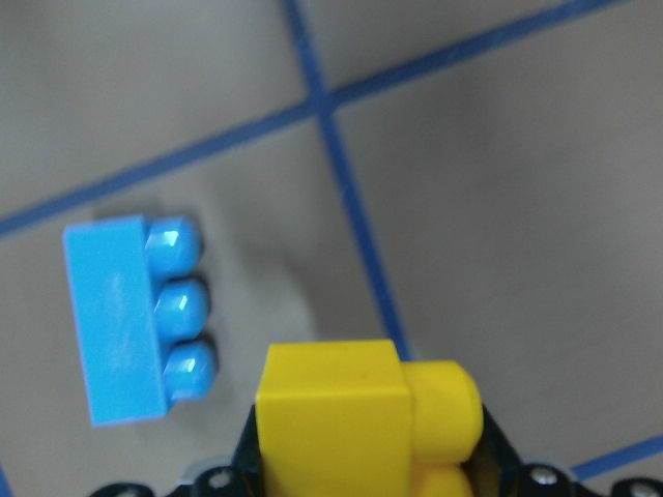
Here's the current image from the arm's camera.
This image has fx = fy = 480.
Compare the depth of point x=529, y=467 and point x=433, y=89. Which is farther?
=> point x=433, y=89
Report the depth value at point x=469, y=326. (Unit: inches)
=> about 10.7 in
Where along the depth axis is point x=426, y=194, counting from the camera? (Unit: inches)
=> about 10.5 in
I'd like the distance from the camera to point x=409, y=274. (Unit: inches)
=> about 10.6 in
Point x=455, y=174 — depth? (Unit: inches)
=> about 10.4 in
Please tell me the depth of point x=154, y=376 as seen from the camera. (Unit: inches)
=> about 9.6 in
How far off is point x=426, y=194 from point x=455, y=174? (Unit: inches)
=> about 0.8 in
Q: distance between point x=409, y=274 and point x=154, y=376? (Unit: inches)
=> about 5.7 in
